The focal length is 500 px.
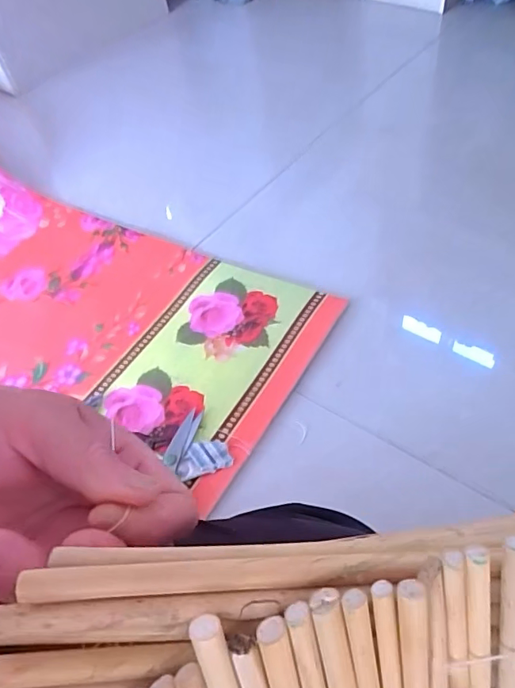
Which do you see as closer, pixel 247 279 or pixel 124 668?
pixel 124 668

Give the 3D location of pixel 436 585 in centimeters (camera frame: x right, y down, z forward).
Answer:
(4.5, 6.1, 11.8)

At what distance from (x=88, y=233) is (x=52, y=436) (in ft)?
3.10

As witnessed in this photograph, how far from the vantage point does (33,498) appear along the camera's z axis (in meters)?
0.20

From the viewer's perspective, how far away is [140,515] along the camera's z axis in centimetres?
17.4

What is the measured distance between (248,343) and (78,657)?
2.320ft

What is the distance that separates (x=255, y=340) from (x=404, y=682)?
2.370ft

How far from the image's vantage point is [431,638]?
121 millimetres

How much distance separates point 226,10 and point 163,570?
83.83 inches

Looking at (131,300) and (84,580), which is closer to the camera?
(84,580)

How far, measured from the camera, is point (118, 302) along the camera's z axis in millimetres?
971

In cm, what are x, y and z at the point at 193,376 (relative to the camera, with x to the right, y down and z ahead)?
(-9.8, 5.6, 80.5)

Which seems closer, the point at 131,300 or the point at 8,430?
the point at 8,430

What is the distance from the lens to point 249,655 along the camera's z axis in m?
0.12

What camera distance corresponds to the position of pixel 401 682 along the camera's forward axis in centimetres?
12.5

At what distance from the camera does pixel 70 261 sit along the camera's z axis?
3.338ft

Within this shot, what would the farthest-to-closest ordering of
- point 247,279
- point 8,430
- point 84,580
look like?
point 247,279 > point 8,430 > point 84,580

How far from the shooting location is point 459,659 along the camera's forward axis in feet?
0.42

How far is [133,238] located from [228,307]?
10.91 inches

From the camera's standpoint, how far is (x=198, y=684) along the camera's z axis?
0.12 metres

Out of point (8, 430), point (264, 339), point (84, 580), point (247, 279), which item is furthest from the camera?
point (247, 279)

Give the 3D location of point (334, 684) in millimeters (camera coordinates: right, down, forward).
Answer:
(21, 93, 126)

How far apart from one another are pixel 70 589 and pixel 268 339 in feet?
2.30
